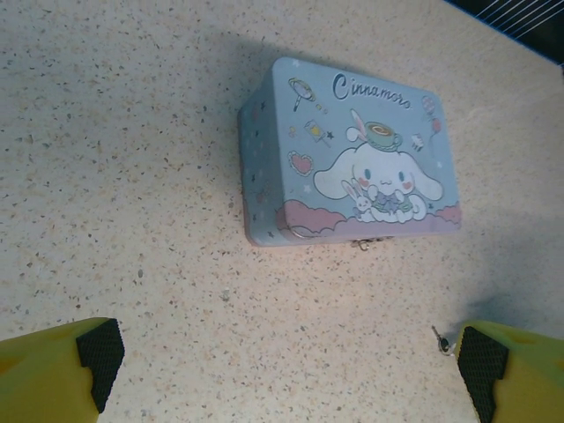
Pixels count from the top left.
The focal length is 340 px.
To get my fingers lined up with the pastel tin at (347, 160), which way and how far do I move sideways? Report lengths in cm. Right by 4.3 centimeters.
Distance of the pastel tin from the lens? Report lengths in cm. Roughly 24.6 centimeters.
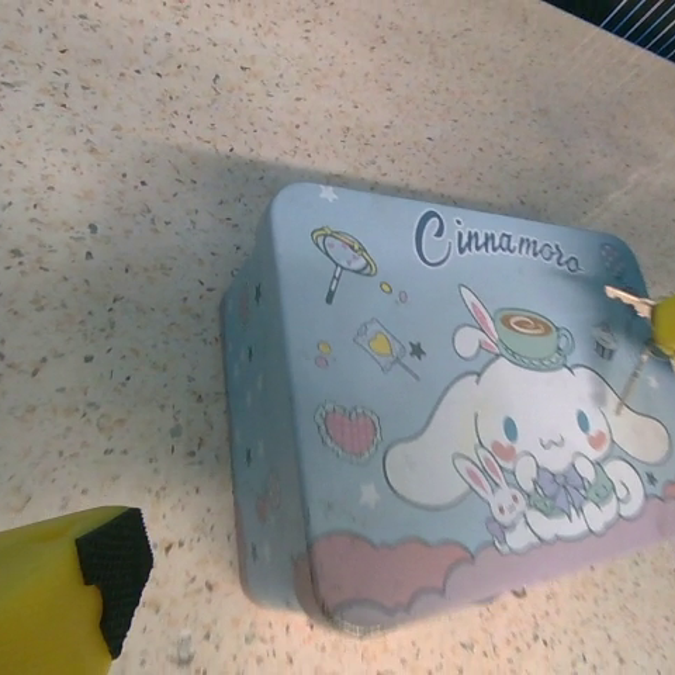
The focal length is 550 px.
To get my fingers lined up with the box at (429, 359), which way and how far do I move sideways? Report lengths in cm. Right by 0.5 centimeters.
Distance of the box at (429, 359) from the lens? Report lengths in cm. Roughly 17.0 centimeters.
